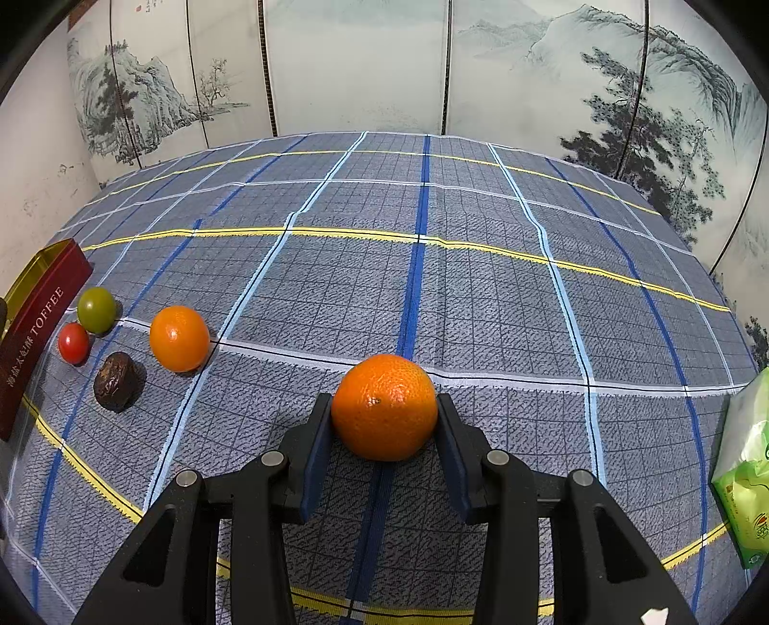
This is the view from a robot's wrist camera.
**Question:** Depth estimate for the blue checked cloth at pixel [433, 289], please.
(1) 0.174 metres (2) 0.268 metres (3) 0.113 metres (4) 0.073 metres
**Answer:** 1

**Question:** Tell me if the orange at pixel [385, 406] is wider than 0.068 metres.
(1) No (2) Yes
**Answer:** 1

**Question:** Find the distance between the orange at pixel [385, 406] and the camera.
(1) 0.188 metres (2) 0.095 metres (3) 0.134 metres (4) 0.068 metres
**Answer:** 2

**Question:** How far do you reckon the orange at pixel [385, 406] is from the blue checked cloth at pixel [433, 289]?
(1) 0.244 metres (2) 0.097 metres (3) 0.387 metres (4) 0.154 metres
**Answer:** 2

